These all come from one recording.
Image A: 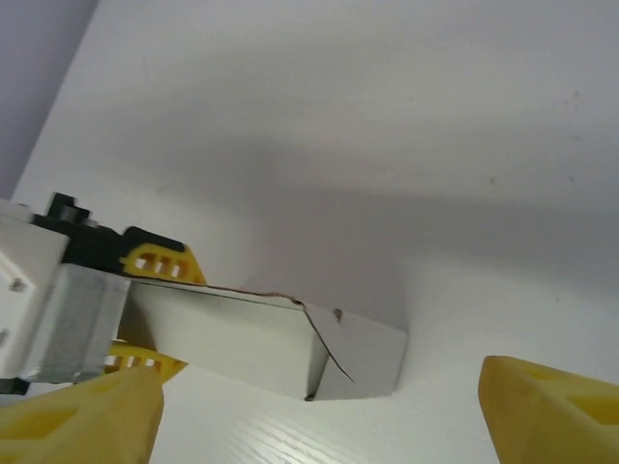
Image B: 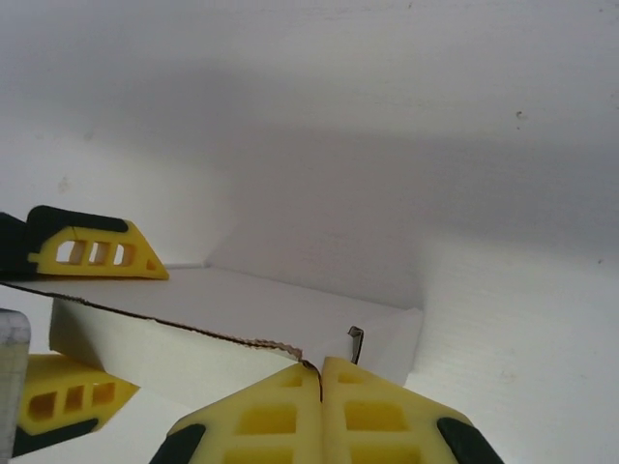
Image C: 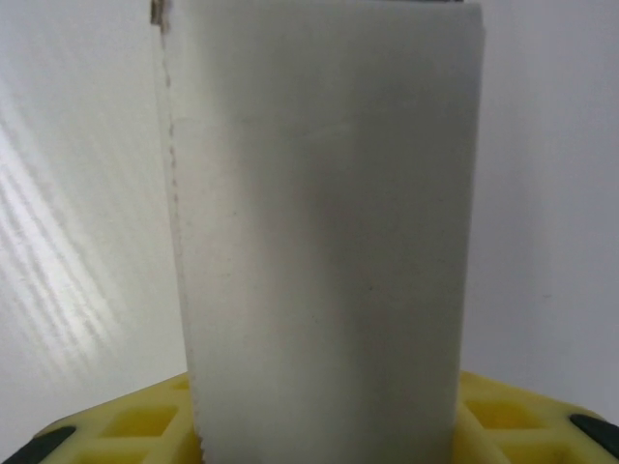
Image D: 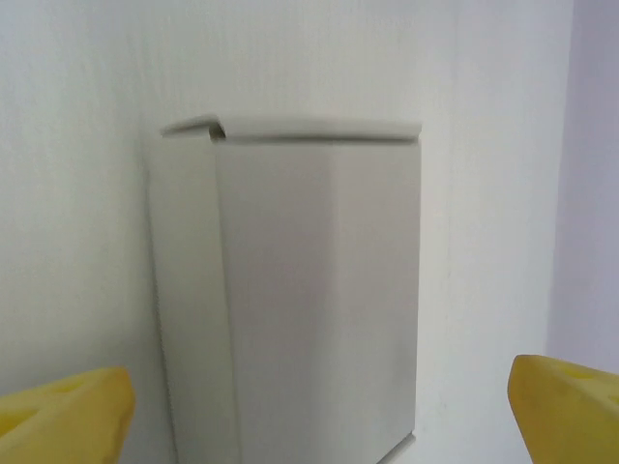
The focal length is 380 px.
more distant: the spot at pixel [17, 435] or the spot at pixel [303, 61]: The spot at pixel [303, 61]
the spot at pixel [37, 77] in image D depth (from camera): 10.4 cm
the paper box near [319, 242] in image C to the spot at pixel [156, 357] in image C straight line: 13.9 cm
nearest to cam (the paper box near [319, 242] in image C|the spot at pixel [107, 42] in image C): The paper box near [319, 242] in image C
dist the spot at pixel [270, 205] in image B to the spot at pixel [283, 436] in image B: 19.9 cm
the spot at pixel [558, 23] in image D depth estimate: 38.4 cm
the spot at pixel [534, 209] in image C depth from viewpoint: 19.8 cm
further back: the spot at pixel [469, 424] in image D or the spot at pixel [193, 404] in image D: The spot at pixel [469, 424] in image D
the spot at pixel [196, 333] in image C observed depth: 5.6 cm
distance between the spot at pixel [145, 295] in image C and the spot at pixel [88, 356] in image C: 3.4 cm
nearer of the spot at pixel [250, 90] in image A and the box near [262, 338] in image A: The box near [262, 338] in image A
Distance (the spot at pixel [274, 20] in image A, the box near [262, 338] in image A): 37.0 cm
